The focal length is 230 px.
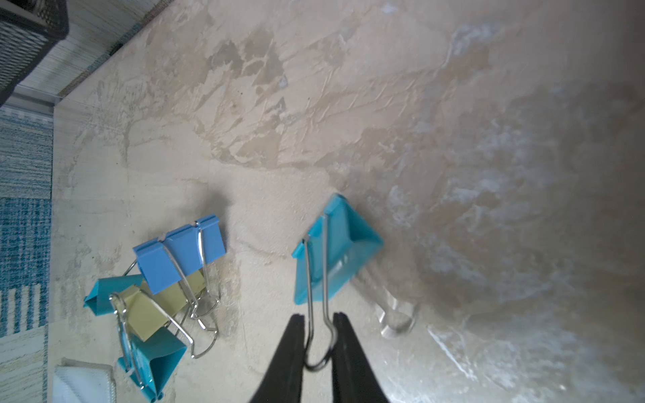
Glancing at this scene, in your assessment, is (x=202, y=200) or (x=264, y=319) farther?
(x=202, y=200)

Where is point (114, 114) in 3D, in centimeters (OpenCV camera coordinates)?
(-25.7, -10.0, 28.4)

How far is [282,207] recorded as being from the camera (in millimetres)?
158

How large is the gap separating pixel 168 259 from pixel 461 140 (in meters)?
0.182

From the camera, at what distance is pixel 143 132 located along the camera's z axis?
248 millimetres

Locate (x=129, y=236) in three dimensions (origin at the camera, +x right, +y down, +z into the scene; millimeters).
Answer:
(-211, 39, 253)

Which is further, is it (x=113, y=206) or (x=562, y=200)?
(x=113, y=206)

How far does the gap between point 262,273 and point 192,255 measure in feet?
0.165

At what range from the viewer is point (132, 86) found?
26.6 cm

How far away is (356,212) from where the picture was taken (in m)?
0.133

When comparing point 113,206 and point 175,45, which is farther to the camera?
point 113,206

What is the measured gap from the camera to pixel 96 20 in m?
0.268

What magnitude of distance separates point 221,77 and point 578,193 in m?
0.233

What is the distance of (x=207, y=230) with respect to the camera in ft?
0.544

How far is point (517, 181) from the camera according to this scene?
3.93 inches

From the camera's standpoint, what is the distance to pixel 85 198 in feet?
1.027

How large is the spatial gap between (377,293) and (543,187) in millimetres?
87

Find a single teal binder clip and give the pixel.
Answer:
(335, 250)
